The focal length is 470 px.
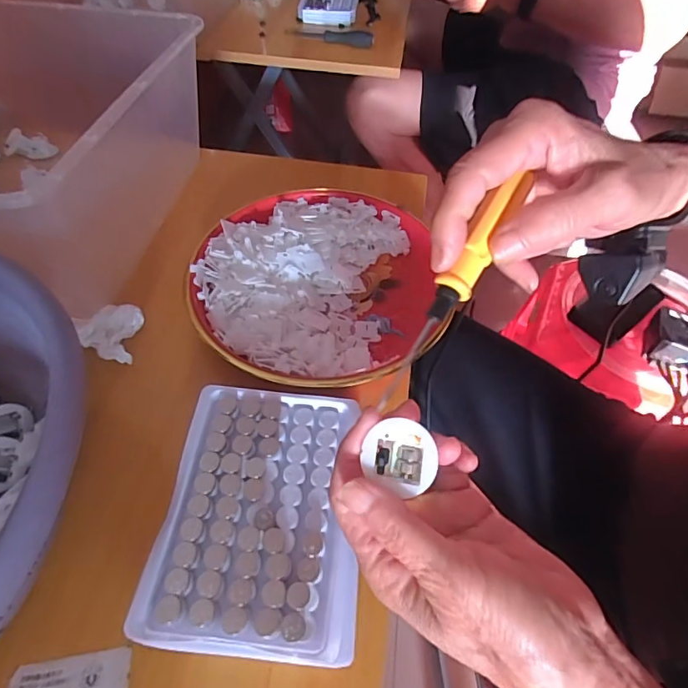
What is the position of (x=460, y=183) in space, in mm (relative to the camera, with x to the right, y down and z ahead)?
(48, -66, 189)

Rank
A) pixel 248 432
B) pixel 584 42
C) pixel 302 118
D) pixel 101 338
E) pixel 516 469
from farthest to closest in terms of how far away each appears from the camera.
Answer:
pixel 302 118, pixel 584 42, pixel 516 469, pixel 101 338, pixel 248 432

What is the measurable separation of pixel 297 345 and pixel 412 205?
10.83 inches

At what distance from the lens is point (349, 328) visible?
0.385 metres

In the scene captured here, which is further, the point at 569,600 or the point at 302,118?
the point at 302,118

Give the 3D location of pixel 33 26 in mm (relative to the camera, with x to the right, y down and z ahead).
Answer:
(-309, -317, 441)

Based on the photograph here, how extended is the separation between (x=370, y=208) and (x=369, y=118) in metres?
0.400

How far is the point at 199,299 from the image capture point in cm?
37.7

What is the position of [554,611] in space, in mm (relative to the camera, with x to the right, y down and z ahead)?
(78, 98, 187)

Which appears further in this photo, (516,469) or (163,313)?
(516,469)

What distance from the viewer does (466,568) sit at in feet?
0.619

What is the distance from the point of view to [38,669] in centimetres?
26.3

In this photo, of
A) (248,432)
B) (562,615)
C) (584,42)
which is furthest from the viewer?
(584,42)

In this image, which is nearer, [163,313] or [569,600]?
[569,600]

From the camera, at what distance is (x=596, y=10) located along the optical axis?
2.165ft

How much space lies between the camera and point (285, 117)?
128.5cm

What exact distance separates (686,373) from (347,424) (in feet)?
1.793

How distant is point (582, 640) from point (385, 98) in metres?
0.740

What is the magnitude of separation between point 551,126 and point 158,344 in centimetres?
30.8

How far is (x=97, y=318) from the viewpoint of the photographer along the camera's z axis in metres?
0.366

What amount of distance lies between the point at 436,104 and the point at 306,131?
0.632 m

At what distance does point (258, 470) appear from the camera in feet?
0.896

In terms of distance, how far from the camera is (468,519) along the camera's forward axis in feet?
0.759
